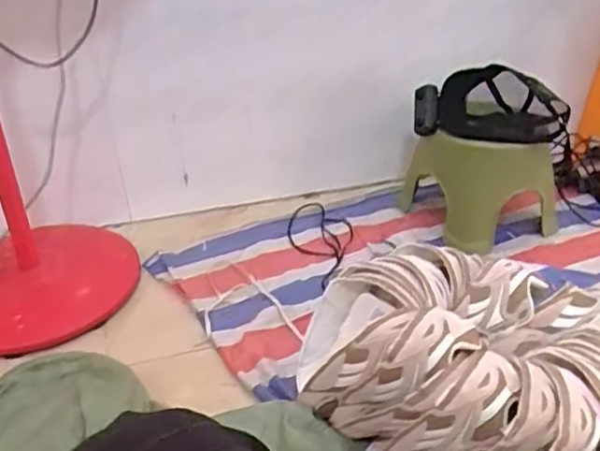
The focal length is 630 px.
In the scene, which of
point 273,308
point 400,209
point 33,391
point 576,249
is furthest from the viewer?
point 400,209

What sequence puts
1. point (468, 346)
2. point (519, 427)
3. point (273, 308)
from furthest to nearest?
point (273, 308), point (468, 346), point (519, 427)

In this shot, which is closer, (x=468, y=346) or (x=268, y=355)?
(x=468, y=346)

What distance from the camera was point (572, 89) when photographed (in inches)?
66.49

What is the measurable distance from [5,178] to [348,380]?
112.8 centimetres

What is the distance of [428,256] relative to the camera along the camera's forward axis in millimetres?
1108

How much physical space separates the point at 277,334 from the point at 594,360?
1.862 ft

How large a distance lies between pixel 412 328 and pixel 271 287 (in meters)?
0.573

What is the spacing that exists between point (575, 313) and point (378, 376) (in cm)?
34.4

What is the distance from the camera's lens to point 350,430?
2.879 feet

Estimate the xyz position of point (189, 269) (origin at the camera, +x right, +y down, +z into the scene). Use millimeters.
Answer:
(-257, 103, 1464)

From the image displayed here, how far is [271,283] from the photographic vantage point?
136.1 cm

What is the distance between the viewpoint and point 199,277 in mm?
1431

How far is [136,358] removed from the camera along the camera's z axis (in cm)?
121.1

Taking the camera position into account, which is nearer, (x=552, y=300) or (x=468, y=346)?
(x=468, y=346)

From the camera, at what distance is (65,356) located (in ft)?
3.815

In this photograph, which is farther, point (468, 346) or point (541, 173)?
point (541, 173)

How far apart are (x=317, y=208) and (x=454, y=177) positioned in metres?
0.352

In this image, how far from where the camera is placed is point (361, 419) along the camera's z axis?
2.827ft

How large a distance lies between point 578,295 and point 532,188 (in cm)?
41.4

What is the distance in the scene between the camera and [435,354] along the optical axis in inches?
31.62

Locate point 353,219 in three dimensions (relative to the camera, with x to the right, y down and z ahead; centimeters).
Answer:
(13.5, -1.5, 158.0)

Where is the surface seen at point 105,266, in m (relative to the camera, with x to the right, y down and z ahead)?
(-0.478, 0.100, 1.545)
